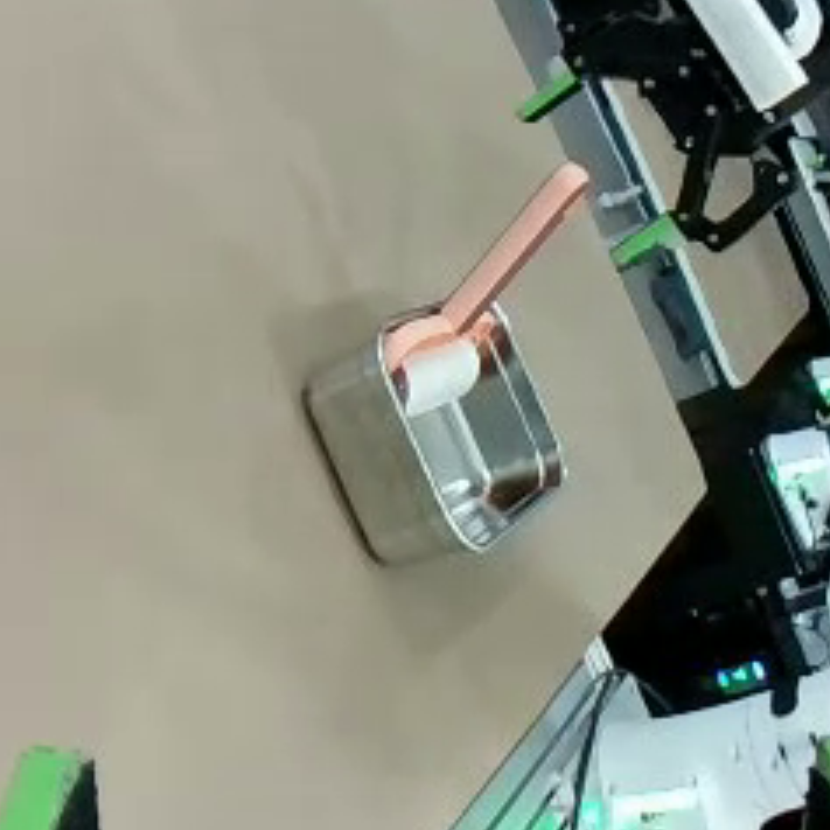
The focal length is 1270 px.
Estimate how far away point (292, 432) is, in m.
0.620
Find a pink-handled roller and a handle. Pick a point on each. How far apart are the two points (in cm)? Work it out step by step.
Pink-handled roller: at (429, 351), depth ≈ 67.8 cm
Handle: at (555, 201), depth ≈ 66.1 cm
Difference in the image plane ≈ 10.3 cm
Depth difference = 67.8 - 66.1 = 1.7 cm
Total distance = √(difference in the image plane² + depth difference²) = √(10.3² + 1.7²) = 10.4 cm
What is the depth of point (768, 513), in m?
2.080
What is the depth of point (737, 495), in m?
2.102
